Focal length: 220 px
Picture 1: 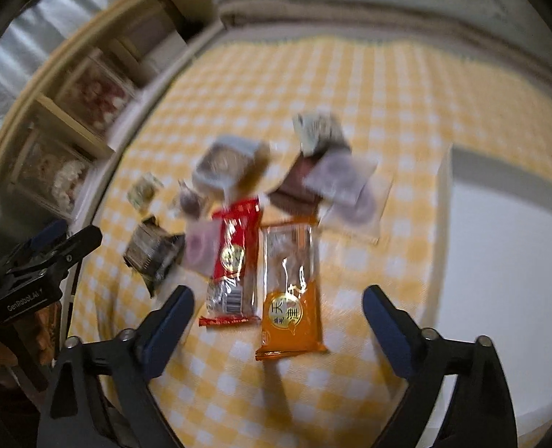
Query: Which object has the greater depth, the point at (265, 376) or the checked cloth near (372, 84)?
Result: The checked cloth near (372, 84).
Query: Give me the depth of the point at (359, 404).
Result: 15.5 cm.
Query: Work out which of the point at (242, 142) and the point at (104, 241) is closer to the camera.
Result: The point at (242, 142).
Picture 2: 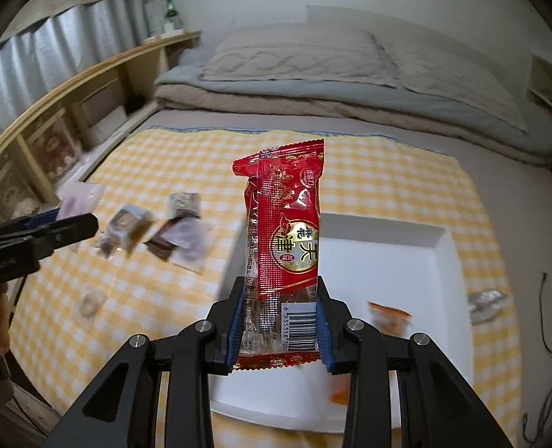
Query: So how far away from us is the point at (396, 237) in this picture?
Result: 33.1 cm.
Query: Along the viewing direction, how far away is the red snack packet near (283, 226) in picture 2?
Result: 10.9 cm.
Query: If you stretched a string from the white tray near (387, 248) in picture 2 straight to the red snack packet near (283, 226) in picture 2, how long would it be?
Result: 29.2 cm.
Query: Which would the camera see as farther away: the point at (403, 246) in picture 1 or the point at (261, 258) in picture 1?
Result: The point at (261, 258) in picture 1.
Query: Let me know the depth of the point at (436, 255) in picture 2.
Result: 31.5 cm.
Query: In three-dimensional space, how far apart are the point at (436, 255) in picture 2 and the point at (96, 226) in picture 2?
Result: 45.4 cm.
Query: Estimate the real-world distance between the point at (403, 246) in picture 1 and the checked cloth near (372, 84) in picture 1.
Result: 26.1 cm.
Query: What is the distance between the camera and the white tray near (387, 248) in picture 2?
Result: 33.7 cm.
